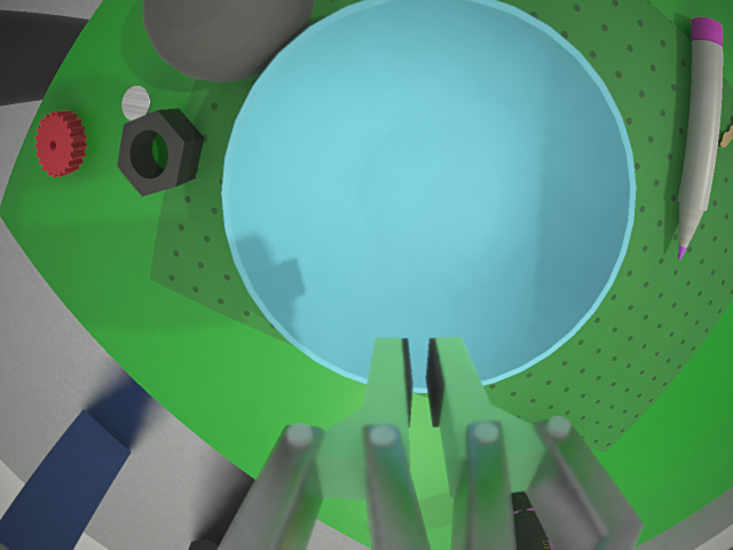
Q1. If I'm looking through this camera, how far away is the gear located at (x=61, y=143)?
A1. 16.1 cm

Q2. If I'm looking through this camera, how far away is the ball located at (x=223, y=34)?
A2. 9.7 cm

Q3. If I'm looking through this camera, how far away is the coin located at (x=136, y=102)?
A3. 16.1 cm

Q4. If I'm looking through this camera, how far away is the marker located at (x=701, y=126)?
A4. 12.8 cm

